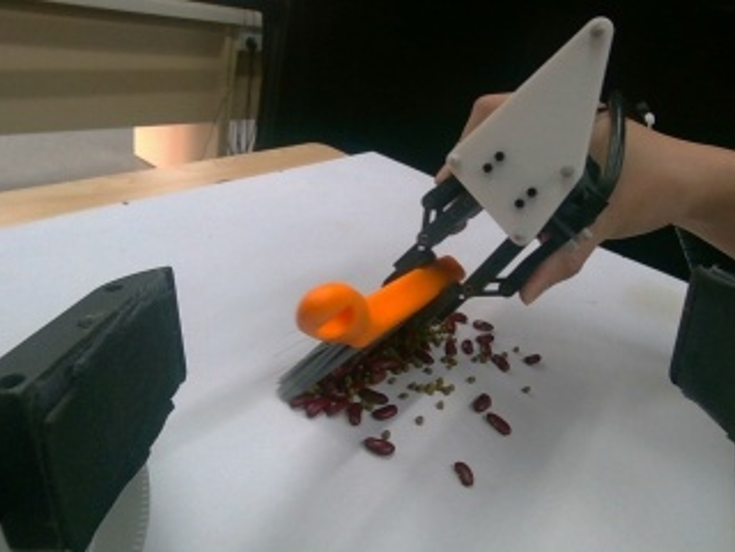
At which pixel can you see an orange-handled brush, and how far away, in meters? (382, 311), 0.265m
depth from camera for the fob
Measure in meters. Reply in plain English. I can't see the fob here.
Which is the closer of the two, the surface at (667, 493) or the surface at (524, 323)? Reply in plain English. Should be the surface at (667, 493).
